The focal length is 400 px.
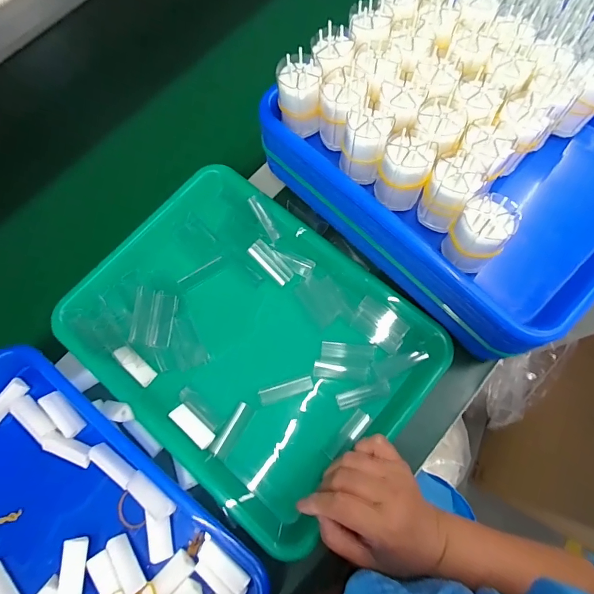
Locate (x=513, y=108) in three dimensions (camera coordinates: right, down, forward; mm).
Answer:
(173, -150, 315)

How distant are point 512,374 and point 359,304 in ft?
1.938

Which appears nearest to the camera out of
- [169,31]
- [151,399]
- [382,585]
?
[382,585]

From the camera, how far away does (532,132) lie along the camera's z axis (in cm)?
31.6

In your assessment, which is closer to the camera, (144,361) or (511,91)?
(511,91)

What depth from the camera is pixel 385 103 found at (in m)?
0.323

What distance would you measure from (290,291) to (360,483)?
196 millimetres

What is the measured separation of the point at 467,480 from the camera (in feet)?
3.434

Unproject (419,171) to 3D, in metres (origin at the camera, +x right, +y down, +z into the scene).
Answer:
(0.096, -0.099, 0.310)

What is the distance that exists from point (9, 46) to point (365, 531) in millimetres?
780

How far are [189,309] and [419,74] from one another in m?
0.302

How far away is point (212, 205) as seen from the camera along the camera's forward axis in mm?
437

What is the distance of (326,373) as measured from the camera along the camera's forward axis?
0.392 meters

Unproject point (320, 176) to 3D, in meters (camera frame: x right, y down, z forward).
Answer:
(0.022, -0.111, 0.366)

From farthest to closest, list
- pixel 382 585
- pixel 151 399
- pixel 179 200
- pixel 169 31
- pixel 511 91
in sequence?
pixel 169 31 > pixel 179 200 > pixel 151 399 > pixel 511 91 > pixel 382 585

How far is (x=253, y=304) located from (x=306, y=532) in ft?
0.713

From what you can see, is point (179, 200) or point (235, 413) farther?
point (179, 200)

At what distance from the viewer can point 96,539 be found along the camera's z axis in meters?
0.345

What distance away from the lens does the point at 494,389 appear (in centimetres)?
83.5

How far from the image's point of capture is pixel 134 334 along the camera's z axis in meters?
0.388

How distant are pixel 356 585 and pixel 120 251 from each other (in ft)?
1.208

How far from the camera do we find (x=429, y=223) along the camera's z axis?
1.180 feet

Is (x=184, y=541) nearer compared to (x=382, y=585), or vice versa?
(x=382, y=585)
